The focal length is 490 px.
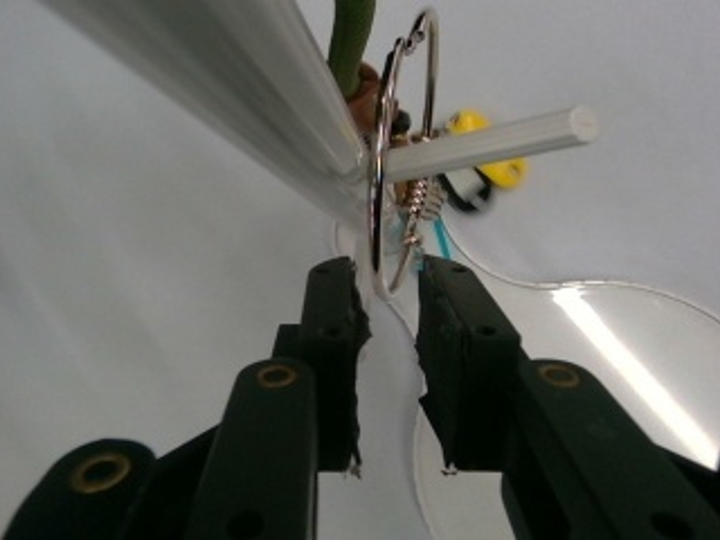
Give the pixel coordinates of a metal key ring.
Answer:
[399, 145]

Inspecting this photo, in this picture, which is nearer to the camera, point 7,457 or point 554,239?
point 554,239

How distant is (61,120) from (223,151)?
0.112 metres

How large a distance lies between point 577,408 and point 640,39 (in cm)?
24.4

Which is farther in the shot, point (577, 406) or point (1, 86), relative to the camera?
point (1, 86)

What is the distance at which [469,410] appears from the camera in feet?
0.256

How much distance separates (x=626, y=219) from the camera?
237 mm

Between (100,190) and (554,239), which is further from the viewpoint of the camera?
(100,190)

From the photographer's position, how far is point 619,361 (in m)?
0.228

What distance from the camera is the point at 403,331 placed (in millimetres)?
253

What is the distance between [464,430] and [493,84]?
21.7 cm

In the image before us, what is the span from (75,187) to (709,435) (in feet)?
1.178

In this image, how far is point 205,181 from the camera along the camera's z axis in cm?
27.7

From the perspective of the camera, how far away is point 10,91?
30.4cm

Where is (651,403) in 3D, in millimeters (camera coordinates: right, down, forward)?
(132, 61, 225)

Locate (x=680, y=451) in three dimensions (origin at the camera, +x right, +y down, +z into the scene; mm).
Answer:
(143, 81, 222)

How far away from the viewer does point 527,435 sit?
68 mm

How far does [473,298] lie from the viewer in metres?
0.090
